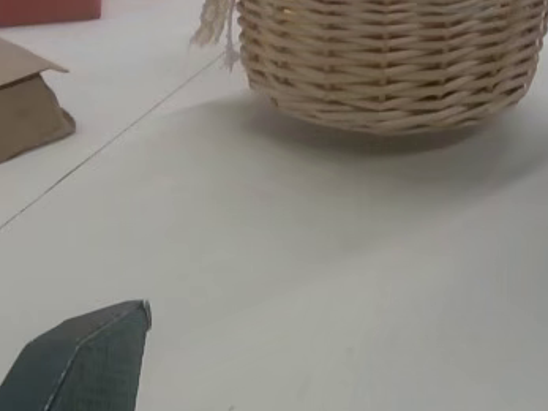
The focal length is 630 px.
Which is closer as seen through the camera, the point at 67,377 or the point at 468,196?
the point at 67,377

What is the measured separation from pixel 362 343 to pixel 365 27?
171mm

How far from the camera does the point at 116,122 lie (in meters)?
0.434

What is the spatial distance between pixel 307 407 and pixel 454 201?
0.514 feet

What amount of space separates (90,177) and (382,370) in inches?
8.54

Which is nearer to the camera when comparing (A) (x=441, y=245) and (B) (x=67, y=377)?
(B) (x=67, y=377)

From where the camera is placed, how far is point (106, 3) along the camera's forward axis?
2.293 ft

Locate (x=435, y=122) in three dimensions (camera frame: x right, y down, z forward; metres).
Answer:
(0.091, -0.046, 0.355)

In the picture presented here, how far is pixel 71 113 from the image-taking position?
45.3 cm

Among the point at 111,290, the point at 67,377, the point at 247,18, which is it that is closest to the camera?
the point at 67,377

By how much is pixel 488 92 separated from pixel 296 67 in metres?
0.110

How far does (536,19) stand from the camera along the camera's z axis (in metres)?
0.354

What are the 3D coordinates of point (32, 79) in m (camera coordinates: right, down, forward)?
(-0.147, -0.076, 0.392)

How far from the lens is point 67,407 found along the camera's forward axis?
67mm

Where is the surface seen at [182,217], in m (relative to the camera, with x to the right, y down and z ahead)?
(-0.047, 0.007, 0.327)

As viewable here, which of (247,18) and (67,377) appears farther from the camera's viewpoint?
(247,18)

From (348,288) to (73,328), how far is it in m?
0.200

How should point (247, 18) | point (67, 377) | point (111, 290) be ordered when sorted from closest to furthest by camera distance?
1. point (67, 377)
2. point (111, 290)
3. point (247, 18)

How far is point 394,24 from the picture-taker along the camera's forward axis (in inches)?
12.88

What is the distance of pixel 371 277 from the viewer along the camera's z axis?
27.7 centimetres

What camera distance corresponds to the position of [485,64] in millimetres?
347

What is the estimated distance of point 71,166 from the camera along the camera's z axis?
1.252 feet

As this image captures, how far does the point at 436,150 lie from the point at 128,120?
206mm
